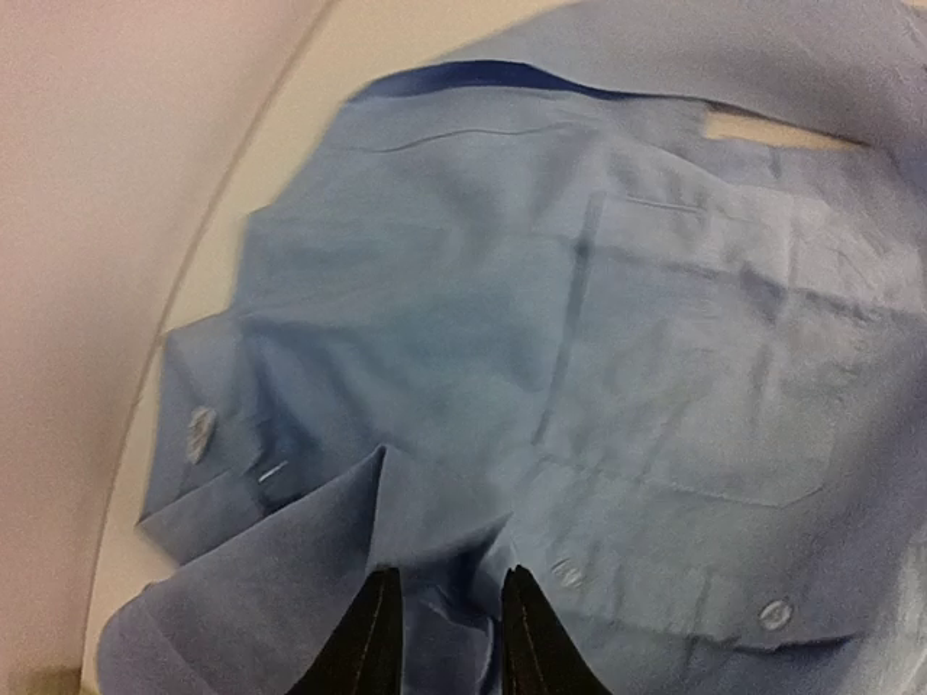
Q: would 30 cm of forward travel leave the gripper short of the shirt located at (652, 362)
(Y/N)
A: N.
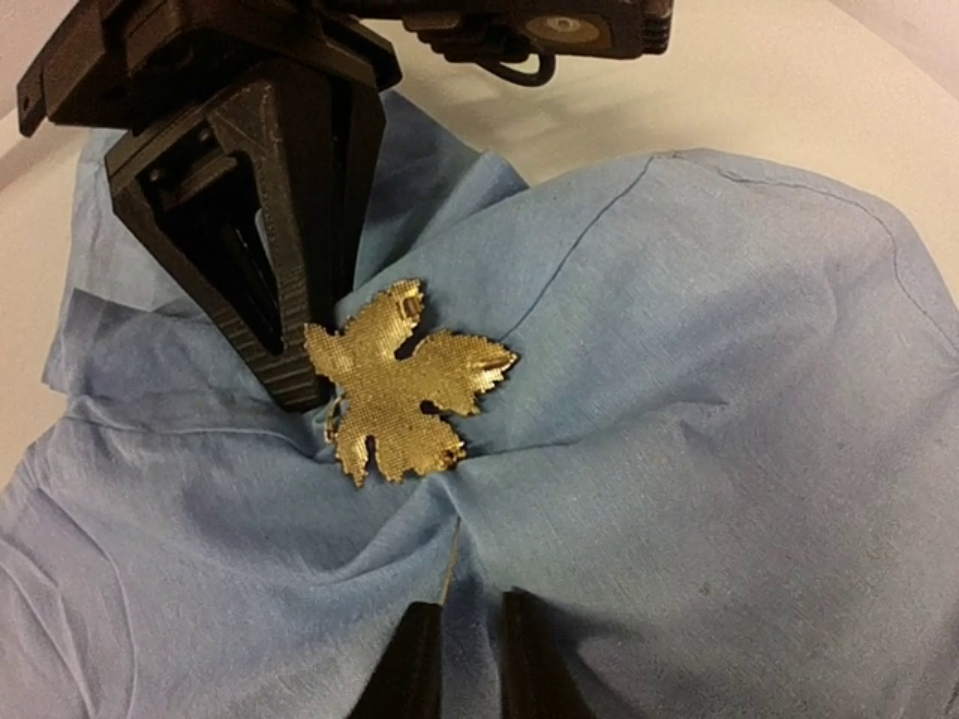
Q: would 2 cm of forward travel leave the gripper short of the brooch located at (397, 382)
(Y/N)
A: Y.
